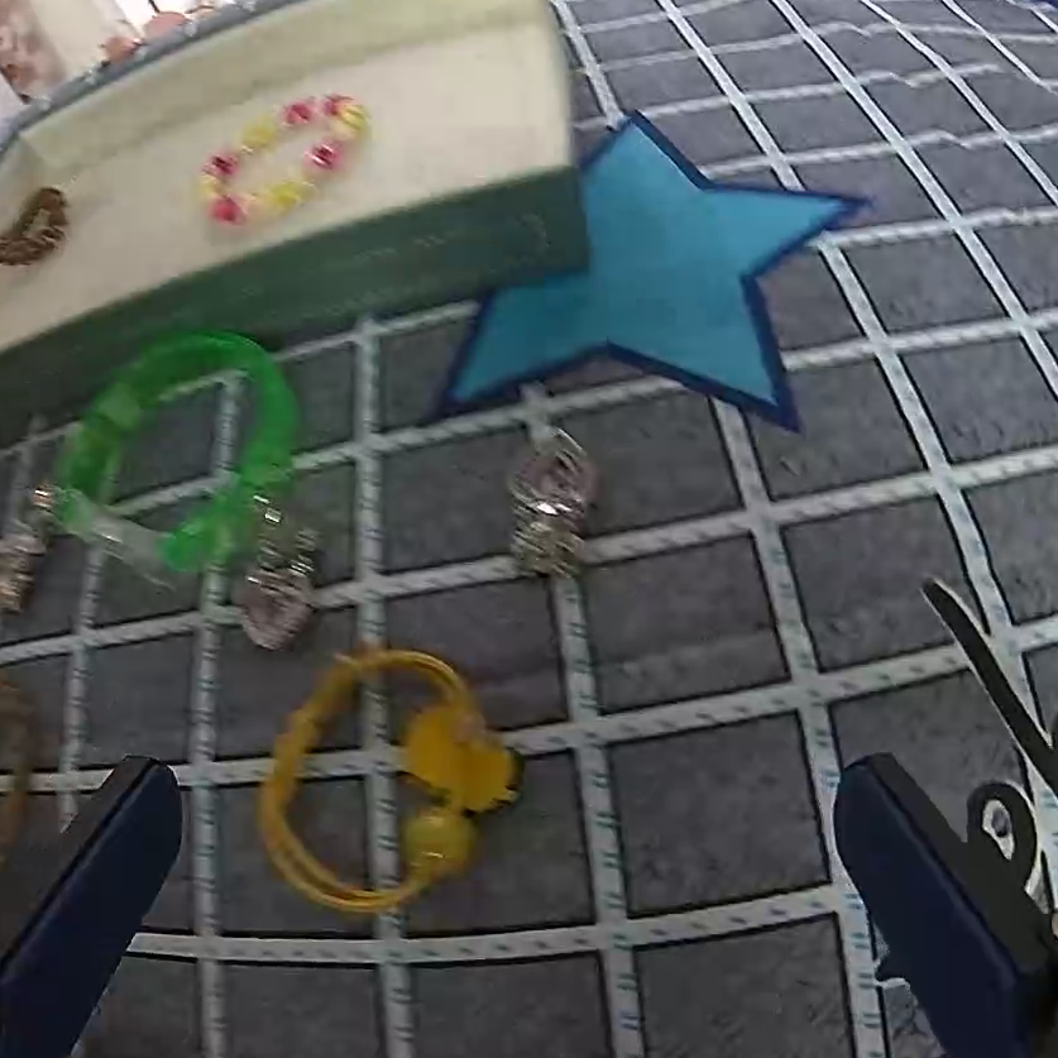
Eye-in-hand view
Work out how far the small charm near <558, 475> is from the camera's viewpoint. 17.2 cm
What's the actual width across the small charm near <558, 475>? 1.7 cm
